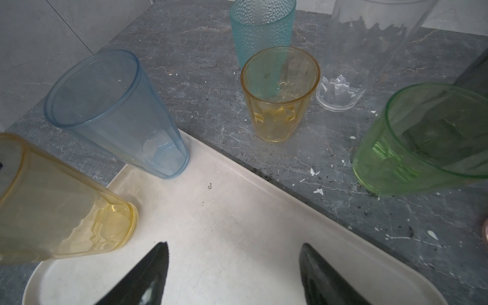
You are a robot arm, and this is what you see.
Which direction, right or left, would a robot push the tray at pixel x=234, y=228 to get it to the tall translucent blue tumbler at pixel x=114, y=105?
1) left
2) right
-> 1
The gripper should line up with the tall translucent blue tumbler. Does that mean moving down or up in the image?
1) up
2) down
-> 1
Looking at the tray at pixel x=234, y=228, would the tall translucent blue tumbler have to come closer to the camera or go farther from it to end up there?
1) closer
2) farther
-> 2
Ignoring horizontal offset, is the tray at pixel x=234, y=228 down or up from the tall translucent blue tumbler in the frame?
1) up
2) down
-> 2
